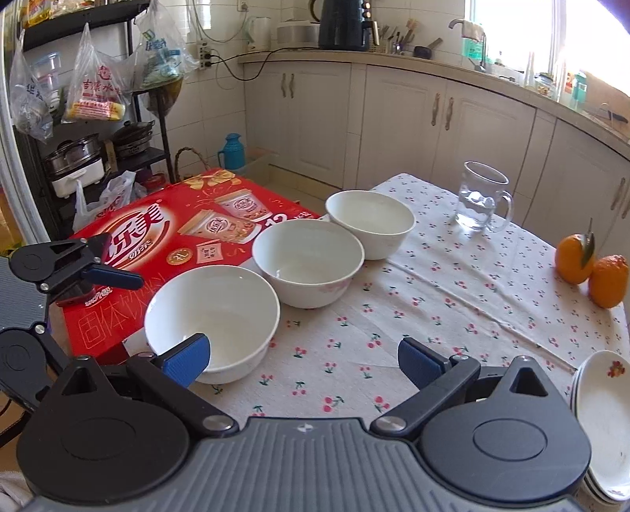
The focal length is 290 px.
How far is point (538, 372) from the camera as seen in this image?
0.07m

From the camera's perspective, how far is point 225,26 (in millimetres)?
1222

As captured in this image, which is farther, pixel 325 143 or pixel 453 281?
pixel 325 143

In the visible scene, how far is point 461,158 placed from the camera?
1024 millimetres

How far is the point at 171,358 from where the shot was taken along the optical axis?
96mm

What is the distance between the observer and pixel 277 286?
0.27 meters

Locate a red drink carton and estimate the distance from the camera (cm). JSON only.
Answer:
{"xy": [188, 236], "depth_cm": 44.3}

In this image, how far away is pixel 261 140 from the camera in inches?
68.81

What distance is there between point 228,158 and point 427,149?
1071mm

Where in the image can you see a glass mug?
[482, 197]

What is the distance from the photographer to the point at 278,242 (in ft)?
1.06

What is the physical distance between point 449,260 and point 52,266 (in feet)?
1.46

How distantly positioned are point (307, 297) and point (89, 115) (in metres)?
1.08

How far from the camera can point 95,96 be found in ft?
2.35

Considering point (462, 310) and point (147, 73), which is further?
point (147, 73)

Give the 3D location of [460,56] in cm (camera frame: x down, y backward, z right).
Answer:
(-114.4, -109.4, 83.3)

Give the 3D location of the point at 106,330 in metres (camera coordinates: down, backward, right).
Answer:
(0.073, -0.293, -0.242)

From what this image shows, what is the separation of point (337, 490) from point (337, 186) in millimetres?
1613

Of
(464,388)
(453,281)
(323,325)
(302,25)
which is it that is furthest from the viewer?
(302,25)
